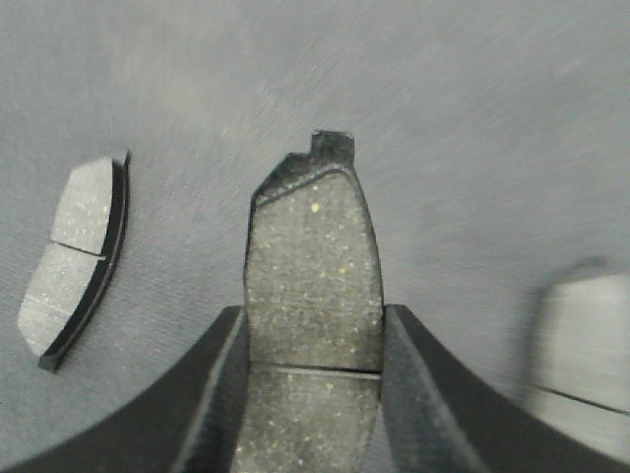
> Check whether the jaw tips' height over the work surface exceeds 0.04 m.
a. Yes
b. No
a
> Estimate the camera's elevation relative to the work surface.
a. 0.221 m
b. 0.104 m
a
